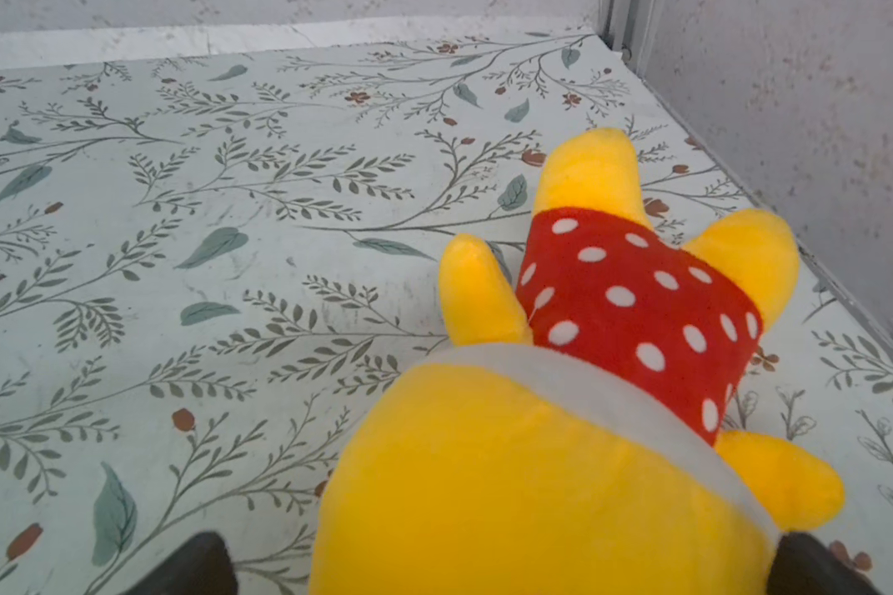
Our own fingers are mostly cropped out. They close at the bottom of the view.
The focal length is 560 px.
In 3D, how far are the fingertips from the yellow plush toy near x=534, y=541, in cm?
0.6
